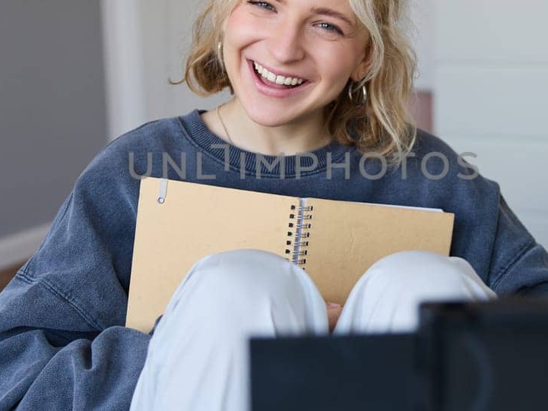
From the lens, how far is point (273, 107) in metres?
1.28

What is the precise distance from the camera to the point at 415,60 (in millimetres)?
1400

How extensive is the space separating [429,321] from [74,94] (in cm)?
387

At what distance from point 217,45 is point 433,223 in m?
0.40

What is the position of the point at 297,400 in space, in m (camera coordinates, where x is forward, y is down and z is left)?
(0.38, 0.07, -0.01)

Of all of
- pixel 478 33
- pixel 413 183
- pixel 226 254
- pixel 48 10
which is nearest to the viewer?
pixel 226 254

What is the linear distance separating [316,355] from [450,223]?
81 cm

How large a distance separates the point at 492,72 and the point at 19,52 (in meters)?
1.66

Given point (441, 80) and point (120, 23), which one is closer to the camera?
point (441, 80)

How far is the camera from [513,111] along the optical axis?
3176mm

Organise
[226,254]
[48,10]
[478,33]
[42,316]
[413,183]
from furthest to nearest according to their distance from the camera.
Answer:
[48,10] > [478,33] > [413,183] > [42,316] > [226,254]

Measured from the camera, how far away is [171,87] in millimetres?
4410

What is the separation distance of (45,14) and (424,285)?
332 cm

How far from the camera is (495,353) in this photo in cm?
38

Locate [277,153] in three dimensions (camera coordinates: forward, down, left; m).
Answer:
(1.35, -0.06, 0.00)

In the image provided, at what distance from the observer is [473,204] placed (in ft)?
4.25

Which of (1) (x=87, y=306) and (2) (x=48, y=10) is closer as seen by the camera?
(1) (x=87, y=306)

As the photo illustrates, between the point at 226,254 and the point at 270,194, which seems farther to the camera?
the point at 270,194

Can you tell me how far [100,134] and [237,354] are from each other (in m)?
3.60

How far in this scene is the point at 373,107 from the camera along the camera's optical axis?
1.36 m

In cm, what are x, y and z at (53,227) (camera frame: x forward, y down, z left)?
(125, 2, 25)

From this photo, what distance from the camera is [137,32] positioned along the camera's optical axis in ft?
14.1

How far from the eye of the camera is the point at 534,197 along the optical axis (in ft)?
10.5
